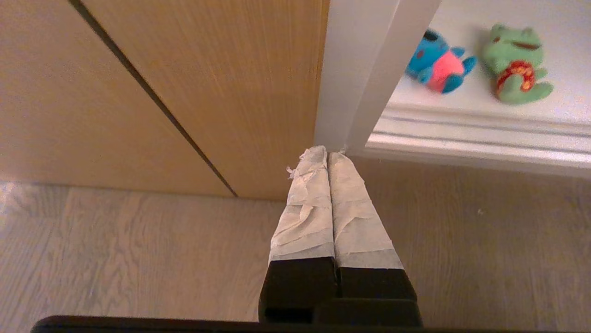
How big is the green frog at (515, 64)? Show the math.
Real size ≈ 16.9 cm
Edge pixels: (505, 27), (525, 102)
Apparent size = sqrt((525 - 505)^2 + (102 - 27)^2) = 78 px
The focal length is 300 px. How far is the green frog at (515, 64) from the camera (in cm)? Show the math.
Distance from the camera = focal length * real size / apparent size = 300 * 16.9 / 78 = 65.0 cm
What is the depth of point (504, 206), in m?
0.676
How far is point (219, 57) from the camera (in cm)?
21.7
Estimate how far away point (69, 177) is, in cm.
59.8
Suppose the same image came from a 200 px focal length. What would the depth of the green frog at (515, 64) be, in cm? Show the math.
Distance from the camera = focal length * real size / apparent size = 200 * 16.9 / 78 = 43.3 cm
